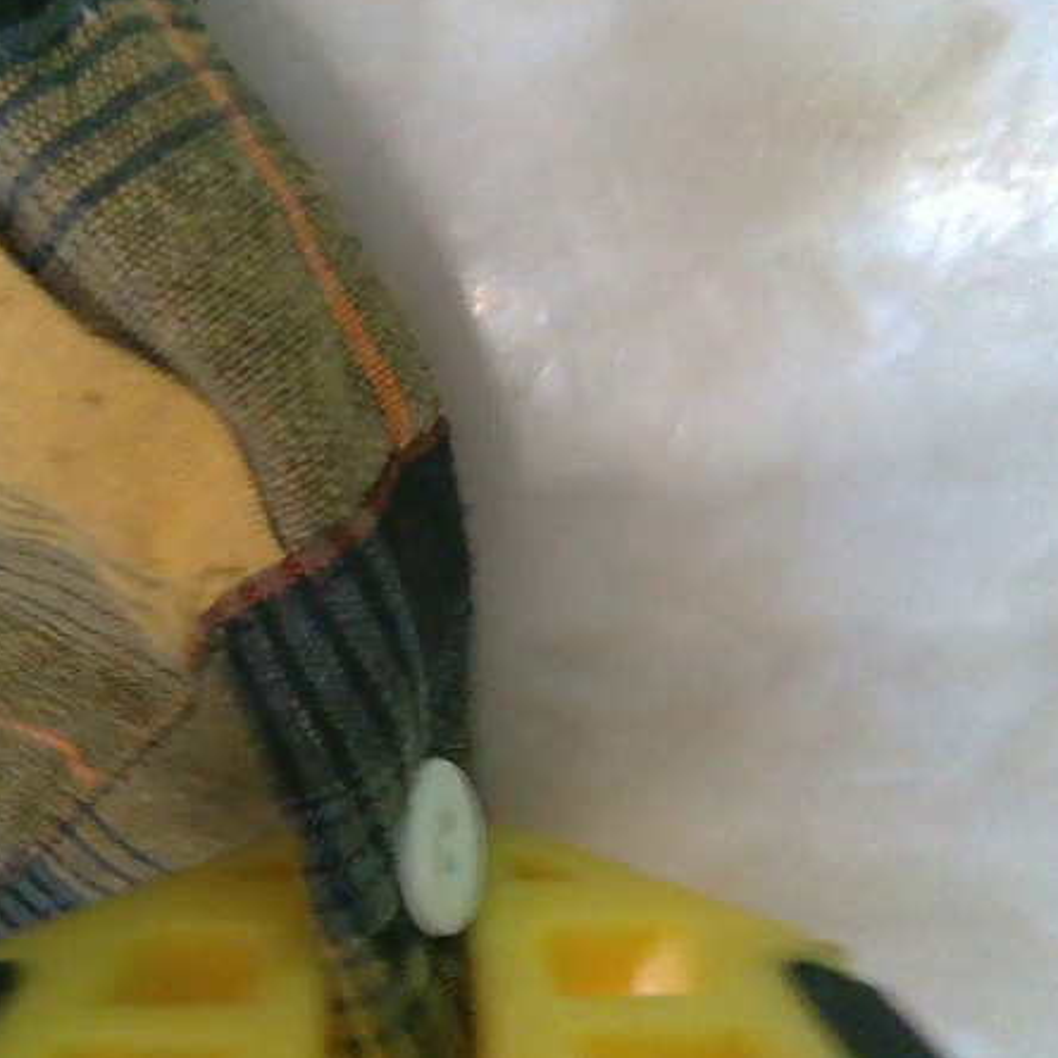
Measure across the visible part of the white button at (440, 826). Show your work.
Actual span ≈ 1.3 cm
Endpoints: (440, 758), (440, 935)
Apparent span = 935 - 758 = 177 px
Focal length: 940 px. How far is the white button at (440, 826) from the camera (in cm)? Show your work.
Depth = focal length * actual span / apparent span = 940 * 1.3 / 177 = 6.9 cm
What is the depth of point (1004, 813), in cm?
7.9
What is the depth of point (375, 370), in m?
0.070
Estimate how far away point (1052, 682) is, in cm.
7.4
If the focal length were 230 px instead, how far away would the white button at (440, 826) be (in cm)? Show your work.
Depth = focal length * actual span / apparent span = 230 * 1.3 / 177 = 1.7 cm
